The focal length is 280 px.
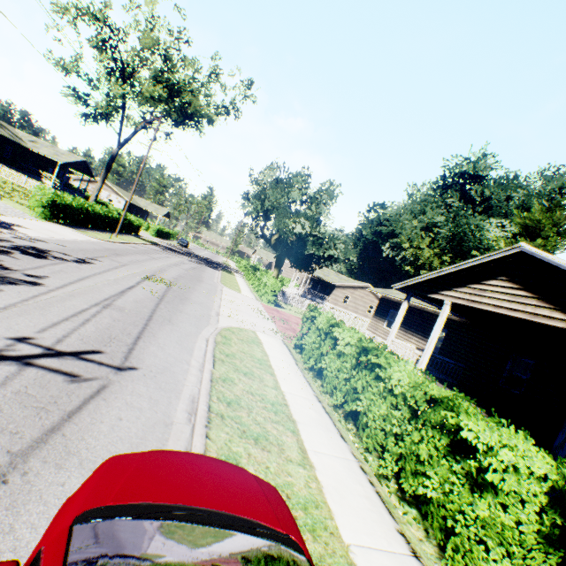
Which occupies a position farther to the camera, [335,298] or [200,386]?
[335,298]

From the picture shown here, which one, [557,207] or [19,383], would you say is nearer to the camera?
[19,383]

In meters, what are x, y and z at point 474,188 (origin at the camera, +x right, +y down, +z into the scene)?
(34.44, -16.94, 50.91)

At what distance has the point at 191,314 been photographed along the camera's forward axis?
1145cm

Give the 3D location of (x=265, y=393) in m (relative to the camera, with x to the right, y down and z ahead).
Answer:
(-0.42, 2.70, 6.89)

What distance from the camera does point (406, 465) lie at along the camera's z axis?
16.6 ft

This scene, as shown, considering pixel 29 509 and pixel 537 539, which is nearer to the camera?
pixel 29 509

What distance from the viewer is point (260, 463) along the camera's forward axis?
4422 mm

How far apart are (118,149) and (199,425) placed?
3421cm

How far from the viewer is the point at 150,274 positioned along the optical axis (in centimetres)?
1616

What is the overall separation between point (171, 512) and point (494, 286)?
1150 cm

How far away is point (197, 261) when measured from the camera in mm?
37844

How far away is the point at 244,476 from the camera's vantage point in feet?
9.30

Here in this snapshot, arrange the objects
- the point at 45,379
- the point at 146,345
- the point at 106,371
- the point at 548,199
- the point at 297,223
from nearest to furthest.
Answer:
the point at 45,379, the point at 106,371, the point at 146,345, the point at 297,223, the point at 548,199

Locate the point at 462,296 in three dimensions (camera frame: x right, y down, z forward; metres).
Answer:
(6.99, 0.53, 10.98)

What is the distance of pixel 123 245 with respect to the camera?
23797mm

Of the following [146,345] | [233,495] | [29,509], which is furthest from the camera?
[146,345]

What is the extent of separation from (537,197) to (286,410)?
57.5 metres

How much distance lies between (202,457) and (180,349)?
520cm

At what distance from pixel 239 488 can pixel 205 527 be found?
593mm

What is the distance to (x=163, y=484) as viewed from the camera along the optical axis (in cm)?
228

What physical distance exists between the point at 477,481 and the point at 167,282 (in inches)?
595

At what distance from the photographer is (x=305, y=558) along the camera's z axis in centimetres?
205
